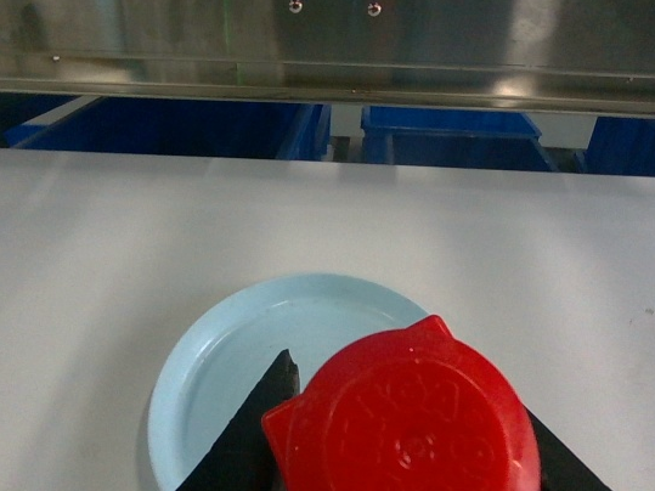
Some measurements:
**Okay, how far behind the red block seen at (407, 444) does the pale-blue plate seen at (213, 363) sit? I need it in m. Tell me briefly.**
Approximately 0.238 m.

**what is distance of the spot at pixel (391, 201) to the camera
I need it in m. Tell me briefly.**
Close to 0.440 m.

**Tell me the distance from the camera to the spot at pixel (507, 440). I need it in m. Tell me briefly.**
0.058 m from the camera.

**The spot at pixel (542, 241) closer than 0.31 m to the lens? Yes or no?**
No

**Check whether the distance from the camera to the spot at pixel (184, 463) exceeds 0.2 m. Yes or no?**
Yes

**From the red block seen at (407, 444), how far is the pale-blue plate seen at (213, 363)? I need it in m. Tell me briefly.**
Best guess: 0.256 m.

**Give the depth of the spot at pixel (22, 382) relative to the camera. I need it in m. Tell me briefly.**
Looks like 0.299 m.

